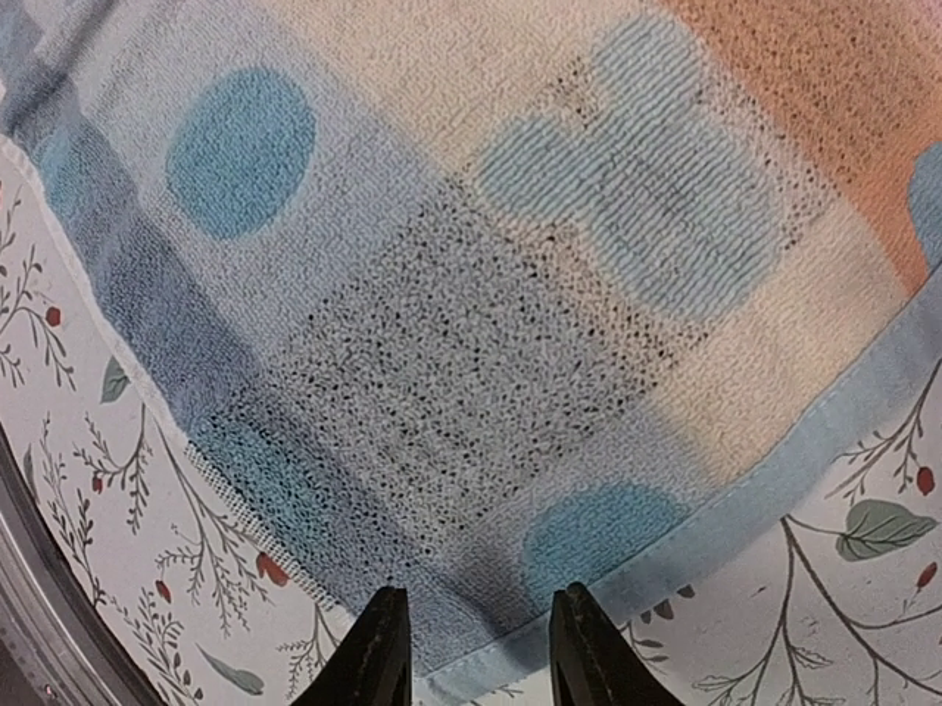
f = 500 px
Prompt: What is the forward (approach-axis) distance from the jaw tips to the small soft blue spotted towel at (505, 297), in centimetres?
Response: 3.4 centimetres

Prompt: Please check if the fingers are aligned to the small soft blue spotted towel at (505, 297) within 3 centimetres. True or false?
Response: false

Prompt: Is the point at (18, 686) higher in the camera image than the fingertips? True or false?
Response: false

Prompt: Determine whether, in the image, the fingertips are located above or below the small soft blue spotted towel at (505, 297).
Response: below

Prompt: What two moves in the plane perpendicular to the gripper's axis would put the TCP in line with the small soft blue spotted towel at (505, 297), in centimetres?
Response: 0.5 centimetres right; 5.3 centimetres up

